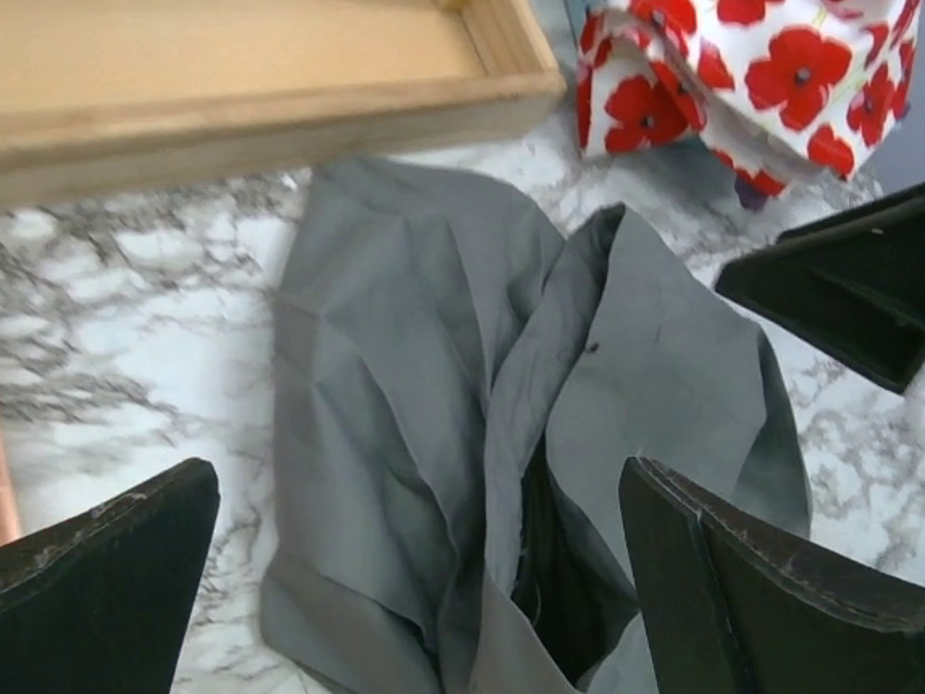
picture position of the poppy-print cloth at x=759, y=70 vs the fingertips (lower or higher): Higher.
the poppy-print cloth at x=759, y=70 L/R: Right.
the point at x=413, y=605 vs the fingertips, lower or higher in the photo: Lower.
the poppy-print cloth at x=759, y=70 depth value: 44.4 cm.
